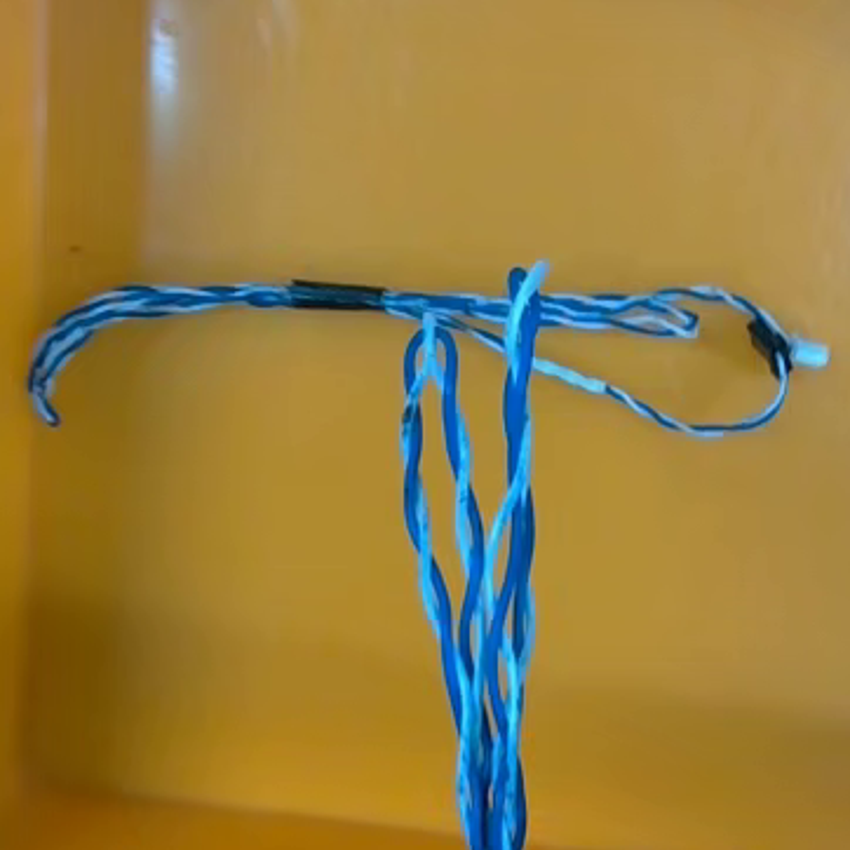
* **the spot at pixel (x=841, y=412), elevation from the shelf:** 0.0 inches.
